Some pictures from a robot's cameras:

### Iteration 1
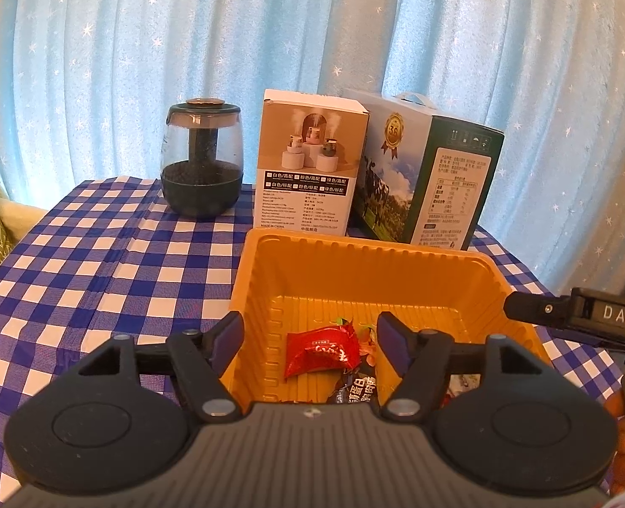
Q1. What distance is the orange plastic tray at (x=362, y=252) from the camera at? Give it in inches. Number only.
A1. 12.1

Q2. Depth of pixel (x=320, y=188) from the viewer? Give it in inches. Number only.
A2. 16.0

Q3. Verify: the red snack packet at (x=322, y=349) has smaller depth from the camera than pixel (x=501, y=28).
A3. yep

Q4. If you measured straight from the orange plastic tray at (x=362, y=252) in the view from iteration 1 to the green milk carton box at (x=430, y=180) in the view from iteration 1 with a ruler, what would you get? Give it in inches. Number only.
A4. 4.8


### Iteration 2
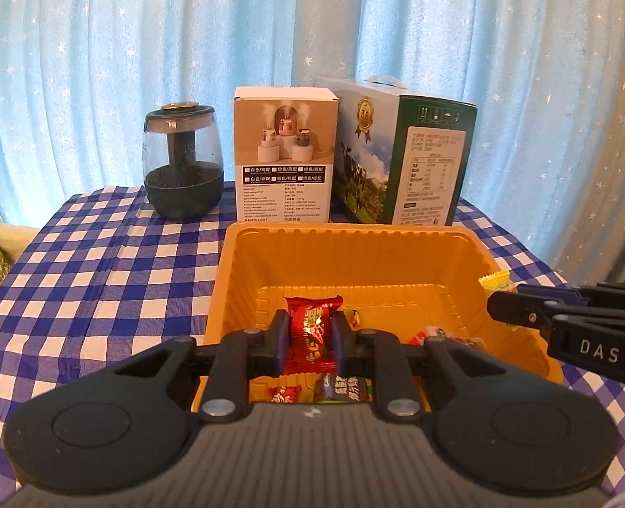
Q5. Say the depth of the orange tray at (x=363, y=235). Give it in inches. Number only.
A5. 12.4

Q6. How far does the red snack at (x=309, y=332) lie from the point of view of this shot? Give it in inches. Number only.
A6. 5.4

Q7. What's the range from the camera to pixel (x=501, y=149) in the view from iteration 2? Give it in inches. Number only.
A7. 25.8

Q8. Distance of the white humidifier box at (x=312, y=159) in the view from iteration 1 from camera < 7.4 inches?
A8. nope


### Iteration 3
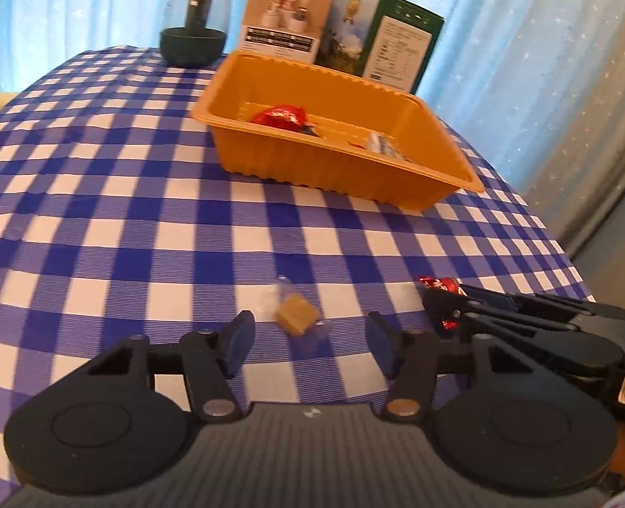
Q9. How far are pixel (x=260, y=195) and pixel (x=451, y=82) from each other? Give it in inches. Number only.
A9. 29.8

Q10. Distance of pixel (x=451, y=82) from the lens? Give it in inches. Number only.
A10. 28.3

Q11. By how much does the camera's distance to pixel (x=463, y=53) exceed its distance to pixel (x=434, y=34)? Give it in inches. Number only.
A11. 10.8

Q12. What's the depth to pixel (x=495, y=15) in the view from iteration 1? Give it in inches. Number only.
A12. 16.6

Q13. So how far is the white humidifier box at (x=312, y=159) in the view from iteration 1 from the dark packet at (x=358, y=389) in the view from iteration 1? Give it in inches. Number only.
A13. 10.9

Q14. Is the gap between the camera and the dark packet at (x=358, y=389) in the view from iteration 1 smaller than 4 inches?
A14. nope

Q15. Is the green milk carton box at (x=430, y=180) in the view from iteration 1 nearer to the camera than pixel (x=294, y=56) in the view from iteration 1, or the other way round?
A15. green milk carton box at (x=430, y=180) in the view from iteration 1

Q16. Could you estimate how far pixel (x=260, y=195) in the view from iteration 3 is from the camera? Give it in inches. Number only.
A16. 10.3

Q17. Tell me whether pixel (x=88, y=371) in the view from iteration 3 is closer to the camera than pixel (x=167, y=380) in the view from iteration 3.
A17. yep

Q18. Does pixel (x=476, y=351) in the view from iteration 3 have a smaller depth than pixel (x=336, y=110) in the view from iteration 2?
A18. yep

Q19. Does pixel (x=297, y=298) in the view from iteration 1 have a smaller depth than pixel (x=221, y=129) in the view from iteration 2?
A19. yep

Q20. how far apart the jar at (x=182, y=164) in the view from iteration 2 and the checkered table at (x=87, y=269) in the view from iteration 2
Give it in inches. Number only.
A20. 8.0

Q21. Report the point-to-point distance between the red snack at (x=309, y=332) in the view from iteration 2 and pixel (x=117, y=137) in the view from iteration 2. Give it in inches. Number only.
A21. 30.9

